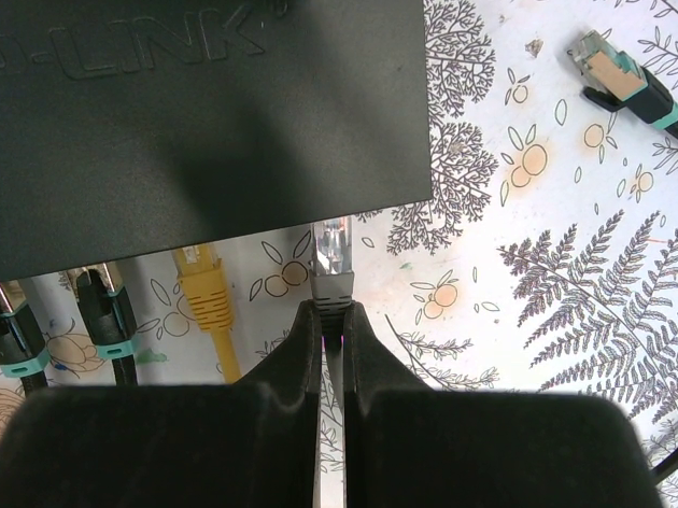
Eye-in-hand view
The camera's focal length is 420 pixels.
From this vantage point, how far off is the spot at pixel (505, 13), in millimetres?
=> 131 millimetres
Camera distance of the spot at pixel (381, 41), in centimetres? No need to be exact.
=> 10 centimetres
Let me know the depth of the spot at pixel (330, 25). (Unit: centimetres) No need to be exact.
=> 10 centimetres
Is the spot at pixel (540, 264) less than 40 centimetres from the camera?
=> Yes
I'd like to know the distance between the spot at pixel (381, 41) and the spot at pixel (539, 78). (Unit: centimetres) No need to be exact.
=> 7 centimetres
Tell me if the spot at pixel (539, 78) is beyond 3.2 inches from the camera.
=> Yes
